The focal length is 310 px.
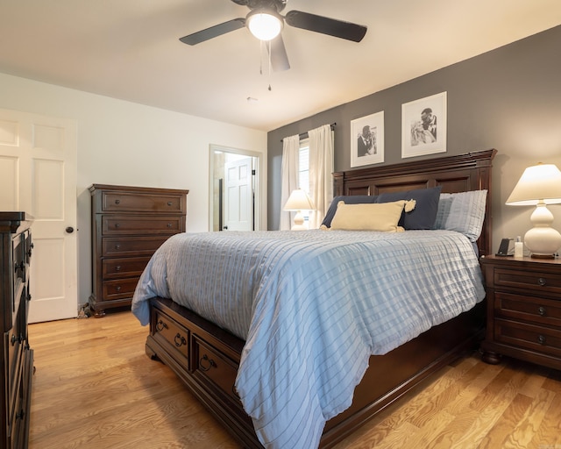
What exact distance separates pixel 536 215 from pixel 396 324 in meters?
1.54

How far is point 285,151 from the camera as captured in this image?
4.60m

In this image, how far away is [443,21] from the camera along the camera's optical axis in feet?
7.42

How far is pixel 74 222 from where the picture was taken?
3186 millimetres

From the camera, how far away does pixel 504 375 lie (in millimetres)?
1949

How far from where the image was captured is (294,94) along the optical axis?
11.7 feet

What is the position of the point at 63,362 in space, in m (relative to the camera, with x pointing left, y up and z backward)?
(1.53, -0.97, -2.16)

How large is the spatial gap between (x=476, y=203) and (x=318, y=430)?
218 centimetres

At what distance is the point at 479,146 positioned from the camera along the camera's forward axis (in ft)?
9.00

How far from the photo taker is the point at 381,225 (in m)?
2.45

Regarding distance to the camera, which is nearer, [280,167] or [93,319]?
[93,319]

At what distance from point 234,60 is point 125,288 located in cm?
262

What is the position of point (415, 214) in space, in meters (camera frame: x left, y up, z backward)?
(-1.11, 0.08, -2.51)

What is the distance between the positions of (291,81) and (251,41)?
80 cm

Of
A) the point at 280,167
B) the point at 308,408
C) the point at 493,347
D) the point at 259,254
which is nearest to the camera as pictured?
the point at 308,408

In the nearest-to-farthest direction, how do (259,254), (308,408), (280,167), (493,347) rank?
(308,408) → (259,254) → (493,347) → (280,167)

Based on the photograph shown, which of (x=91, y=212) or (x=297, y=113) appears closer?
(x=91, y=212)

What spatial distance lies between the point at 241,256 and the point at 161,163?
3.12 meters

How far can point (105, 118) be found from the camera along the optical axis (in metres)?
3.63

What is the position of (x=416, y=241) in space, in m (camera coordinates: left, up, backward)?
(-0.79, -0.10, -1.77)

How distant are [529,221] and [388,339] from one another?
1983 mm

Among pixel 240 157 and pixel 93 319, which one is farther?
pixel 240 157

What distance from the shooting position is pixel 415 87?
10.4 ft
